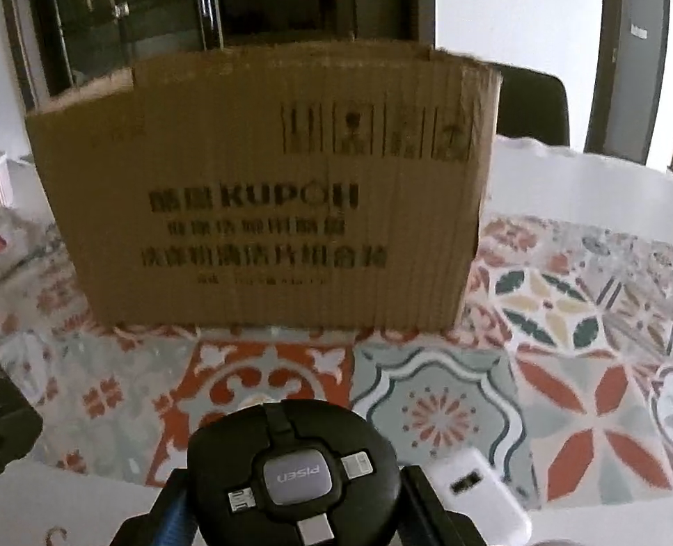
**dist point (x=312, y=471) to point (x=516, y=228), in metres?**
0.334 metres

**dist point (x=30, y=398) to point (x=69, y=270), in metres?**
0.150 metres

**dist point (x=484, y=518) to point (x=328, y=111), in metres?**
0.163 metres

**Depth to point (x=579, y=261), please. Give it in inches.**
12.9 inches

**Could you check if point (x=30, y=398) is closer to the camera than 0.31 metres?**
yes

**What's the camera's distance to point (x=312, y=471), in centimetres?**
9.2 centimetres

